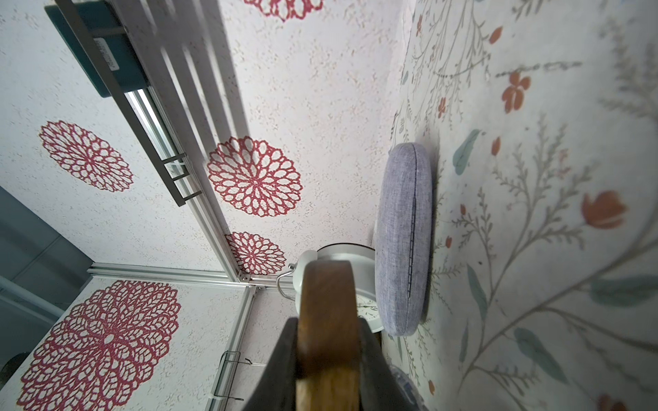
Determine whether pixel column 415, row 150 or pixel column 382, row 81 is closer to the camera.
It looks like pixel column 415, row 150 is nearer.
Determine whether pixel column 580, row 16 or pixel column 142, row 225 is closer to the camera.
It looks like pixel column 580, row 16 is nearer.
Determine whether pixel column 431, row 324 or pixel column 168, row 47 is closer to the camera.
It looks like pixel column 431, row 324 is nearer.
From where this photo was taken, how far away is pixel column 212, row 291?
Roughly 749 millimetres from the viewpoint.
